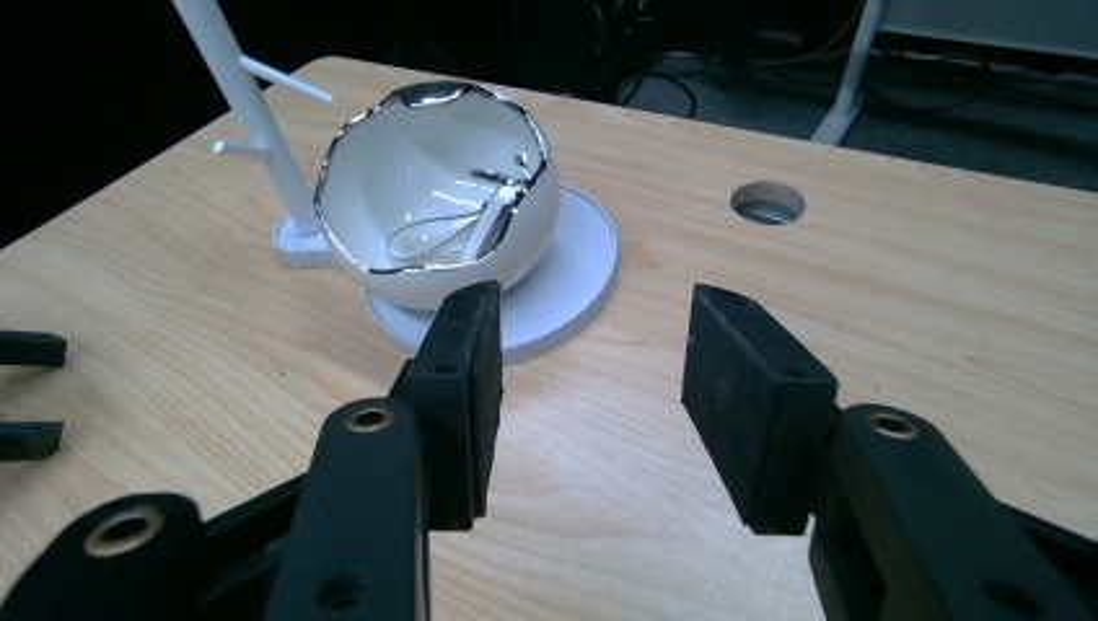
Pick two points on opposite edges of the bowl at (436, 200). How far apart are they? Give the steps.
Actual span: about 13.2 cm
Edges: (326, 231), (552, 156)
Span in pixels = sqrt((552 - 326)^2 + (231 - 156)^2) = 238 px
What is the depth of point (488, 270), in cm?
28.9
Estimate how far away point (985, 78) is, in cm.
161.5
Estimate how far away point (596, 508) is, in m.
0.264
